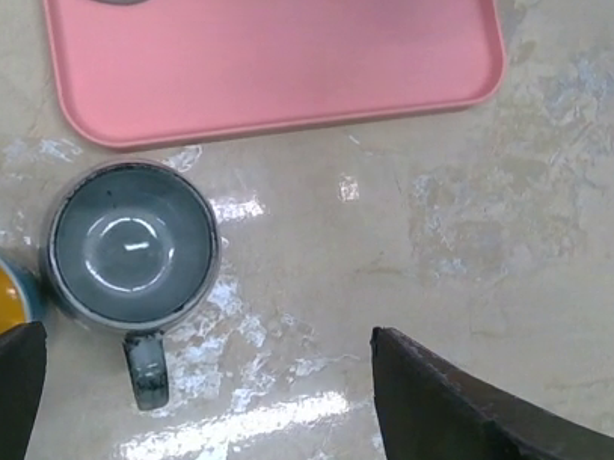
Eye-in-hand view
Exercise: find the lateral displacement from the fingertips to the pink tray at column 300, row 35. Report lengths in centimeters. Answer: right: 5.2 centimeters
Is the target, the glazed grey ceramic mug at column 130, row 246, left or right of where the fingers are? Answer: left
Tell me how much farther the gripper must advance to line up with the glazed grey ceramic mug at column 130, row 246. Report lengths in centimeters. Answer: about 15.6 centimeters
